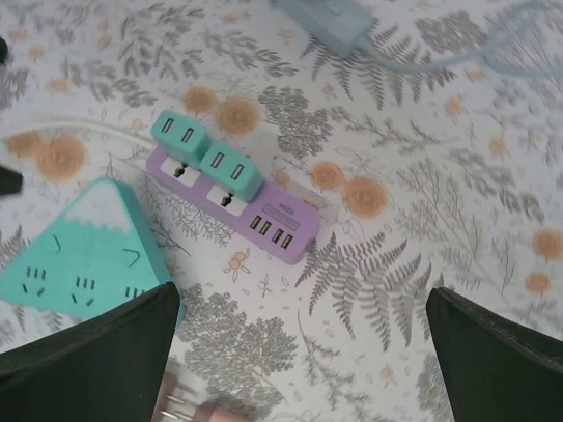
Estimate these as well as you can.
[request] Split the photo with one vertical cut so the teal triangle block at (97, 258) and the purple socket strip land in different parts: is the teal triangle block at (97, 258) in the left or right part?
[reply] Left
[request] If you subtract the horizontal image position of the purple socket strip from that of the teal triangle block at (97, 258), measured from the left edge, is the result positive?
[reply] No
